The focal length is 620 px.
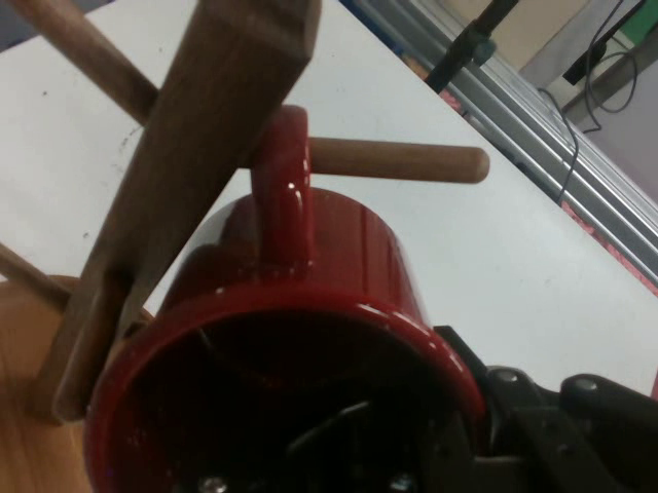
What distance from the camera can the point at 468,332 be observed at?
55.2cm

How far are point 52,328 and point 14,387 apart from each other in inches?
1.53

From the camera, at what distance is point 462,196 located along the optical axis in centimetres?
64.2

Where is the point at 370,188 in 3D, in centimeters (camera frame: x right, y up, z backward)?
(3.8, 5.4, -57.8)

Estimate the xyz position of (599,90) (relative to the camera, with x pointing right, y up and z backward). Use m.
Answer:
(0.465, 0.268, -1.081)

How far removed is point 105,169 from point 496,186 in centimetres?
41.7

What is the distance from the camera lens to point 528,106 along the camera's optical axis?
0.922 meters

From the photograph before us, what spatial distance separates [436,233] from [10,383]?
1.261 ft

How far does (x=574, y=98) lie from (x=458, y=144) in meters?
0.571

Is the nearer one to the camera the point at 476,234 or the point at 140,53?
the point at 140,53

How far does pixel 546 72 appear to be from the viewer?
1078 mm

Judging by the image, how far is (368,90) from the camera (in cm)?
66.0

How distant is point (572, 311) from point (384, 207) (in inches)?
9.06

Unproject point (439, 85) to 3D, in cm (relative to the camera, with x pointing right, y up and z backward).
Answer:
(14.4, 21.0, -81.8)

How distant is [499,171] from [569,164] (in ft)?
0.895

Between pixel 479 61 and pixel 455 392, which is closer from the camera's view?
pixel 455 392

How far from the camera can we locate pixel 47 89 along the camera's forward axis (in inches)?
17.62

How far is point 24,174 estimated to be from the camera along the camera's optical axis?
0.411 metres

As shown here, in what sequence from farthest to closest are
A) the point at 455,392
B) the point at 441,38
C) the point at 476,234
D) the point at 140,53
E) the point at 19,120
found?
the point at 441,38 > the point at 476,234 > the point at 140,53 > the point at 19,120 > the point at 455,392

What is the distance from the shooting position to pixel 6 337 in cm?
34.9

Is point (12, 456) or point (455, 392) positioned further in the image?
point (12, 456)

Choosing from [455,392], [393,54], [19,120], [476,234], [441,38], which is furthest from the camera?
[441,38]

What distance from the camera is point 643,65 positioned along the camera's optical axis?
3.290ft
